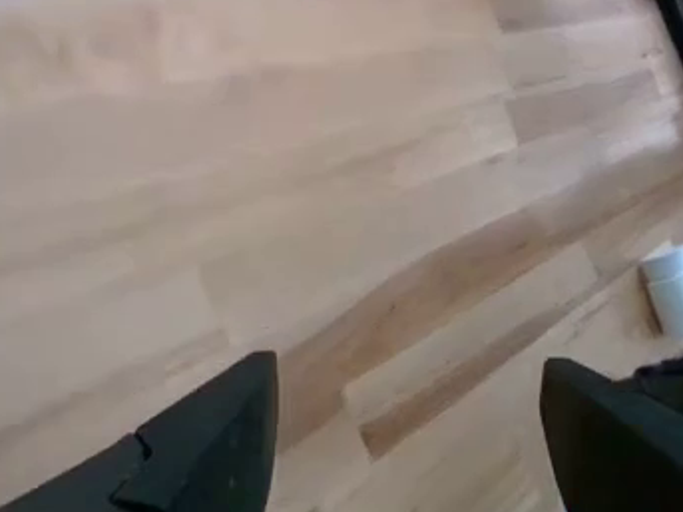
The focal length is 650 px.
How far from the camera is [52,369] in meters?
0.26

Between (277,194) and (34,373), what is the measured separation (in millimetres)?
152

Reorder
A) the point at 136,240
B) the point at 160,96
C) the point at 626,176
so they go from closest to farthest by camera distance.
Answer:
the point at 136,240
the point at 160,96
the point at 626,176

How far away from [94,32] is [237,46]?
0.08 meters

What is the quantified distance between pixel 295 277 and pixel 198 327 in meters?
0.06

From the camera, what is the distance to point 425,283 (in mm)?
401

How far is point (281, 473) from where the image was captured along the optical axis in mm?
309

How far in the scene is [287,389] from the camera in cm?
32.4

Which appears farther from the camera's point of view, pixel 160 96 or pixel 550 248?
pixel 550 248

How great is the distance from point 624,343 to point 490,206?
17.4 centimetres

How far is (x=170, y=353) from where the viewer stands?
0.29m

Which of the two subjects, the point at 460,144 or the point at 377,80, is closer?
the point at 377,80

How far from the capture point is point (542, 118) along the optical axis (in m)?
0.53

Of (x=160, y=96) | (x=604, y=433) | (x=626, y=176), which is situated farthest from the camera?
(x=626, y=176)

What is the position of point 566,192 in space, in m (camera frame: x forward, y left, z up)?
(0.524, -0.184, 0.052)

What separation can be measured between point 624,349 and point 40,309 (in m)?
0.44

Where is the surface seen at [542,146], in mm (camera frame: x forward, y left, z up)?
(521, -163, 88)

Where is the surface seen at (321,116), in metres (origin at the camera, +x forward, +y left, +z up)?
(0.387, 0.012, 0.082)

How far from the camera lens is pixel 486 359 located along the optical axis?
416mm

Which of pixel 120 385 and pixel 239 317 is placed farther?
pixel 239 317

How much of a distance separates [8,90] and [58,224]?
0.202ft

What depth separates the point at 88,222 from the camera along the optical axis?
11.35 inches

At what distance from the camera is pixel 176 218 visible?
12.34 inches
